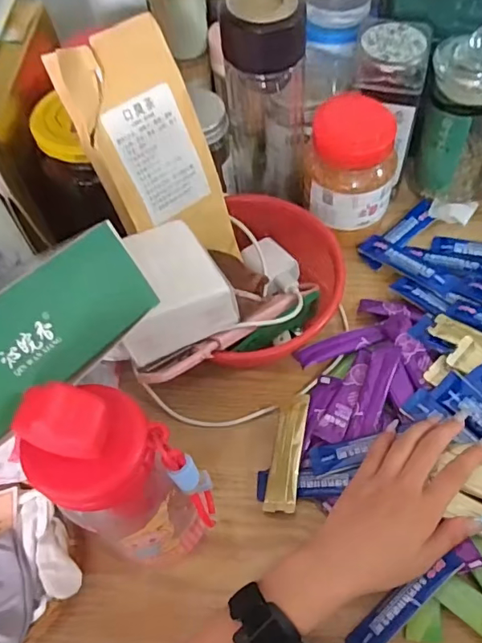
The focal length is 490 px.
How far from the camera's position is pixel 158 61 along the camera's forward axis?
0.426m

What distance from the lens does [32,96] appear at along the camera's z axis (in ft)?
1.599

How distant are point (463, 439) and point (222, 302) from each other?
0.217 metres

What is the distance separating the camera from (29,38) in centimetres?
51.3

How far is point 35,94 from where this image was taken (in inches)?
19.30

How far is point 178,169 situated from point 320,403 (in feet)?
0.714

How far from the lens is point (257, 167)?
1.815ft

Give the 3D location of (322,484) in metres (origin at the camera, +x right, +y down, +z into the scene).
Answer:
(0.066, 0.132, 0.369)

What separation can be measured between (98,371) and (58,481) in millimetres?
155

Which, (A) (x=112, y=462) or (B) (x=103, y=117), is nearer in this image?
(A) (x=112, y=462)

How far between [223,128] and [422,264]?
21.8 centimetres

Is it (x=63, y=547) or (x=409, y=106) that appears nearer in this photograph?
(x=63, y=547)

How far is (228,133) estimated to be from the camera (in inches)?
19.57

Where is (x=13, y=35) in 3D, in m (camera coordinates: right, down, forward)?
(-0.181, -0.216, 0.503)

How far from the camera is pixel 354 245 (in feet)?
1.735

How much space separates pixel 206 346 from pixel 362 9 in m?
0.382

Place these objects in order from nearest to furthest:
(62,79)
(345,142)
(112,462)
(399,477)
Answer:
(112,462) → (399,477) → (62,79) → (345,142)

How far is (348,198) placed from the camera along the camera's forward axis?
483 millimetres

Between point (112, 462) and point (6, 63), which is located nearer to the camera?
point (112, 462)

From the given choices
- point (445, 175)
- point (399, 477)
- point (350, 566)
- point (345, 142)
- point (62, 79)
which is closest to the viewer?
point (350, 566)

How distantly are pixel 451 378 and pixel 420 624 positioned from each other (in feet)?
0.643

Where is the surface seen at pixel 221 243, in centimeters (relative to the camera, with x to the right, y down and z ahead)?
(-1.4, -6.0, 48.1)

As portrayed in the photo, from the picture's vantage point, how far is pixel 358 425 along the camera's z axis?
393mm
